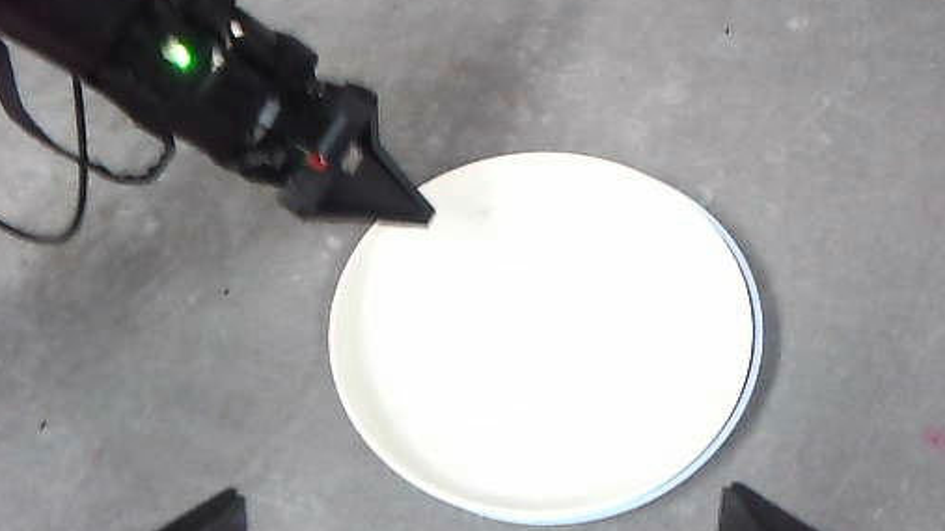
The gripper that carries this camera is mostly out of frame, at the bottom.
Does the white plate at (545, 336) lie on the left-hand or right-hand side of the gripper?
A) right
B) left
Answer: A
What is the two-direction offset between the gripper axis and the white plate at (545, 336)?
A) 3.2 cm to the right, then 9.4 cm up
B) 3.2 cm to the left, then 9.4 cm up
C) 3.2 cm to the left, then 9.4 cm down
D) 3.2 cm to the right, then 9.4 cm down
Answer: D
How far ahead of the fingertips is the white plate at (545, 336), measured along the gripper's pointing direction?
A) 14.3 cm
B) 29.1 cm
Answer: B
